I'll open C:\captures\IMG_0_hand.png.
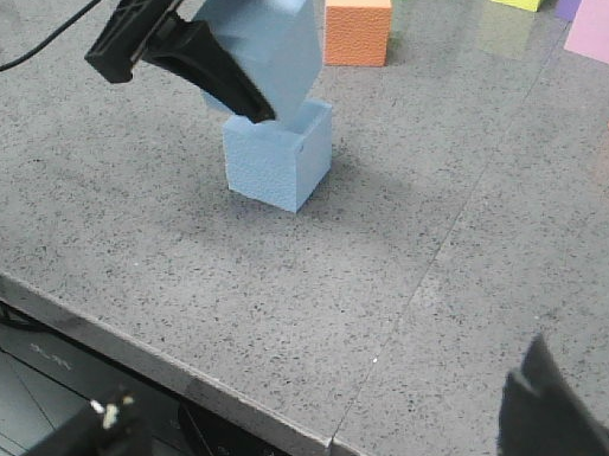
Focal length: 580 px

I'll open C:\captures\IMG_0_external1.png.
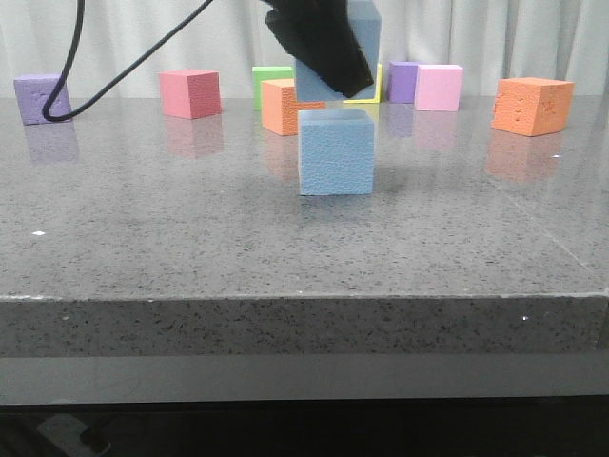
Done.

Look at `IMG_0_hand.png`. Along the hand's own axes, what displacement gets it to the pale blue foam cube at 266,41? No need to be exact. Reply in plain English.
Shift 3 centimeters left, 7 centimeters up and 26 centimeters forward.
